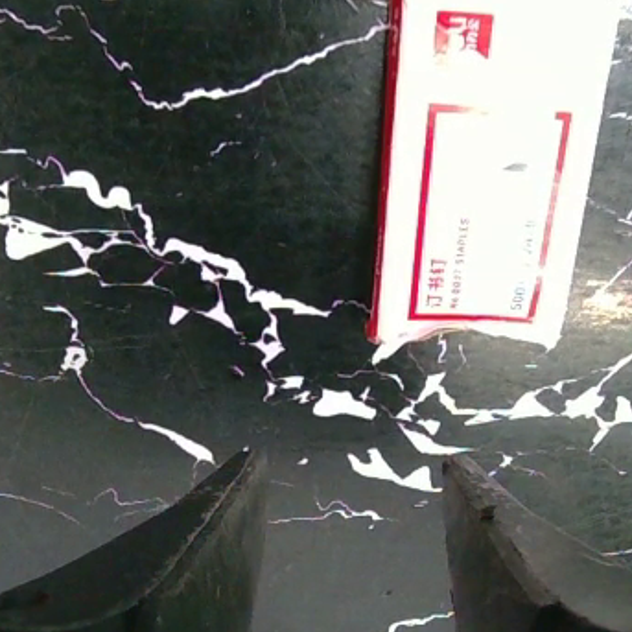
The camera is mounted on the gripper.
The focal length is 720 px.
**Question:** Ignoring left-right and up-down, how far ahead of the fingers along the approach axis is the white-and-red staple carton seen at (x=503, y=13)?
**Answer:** Around 4.7 cm

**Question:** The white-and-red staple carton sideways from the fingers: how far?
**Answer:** Right: 2.6 cm

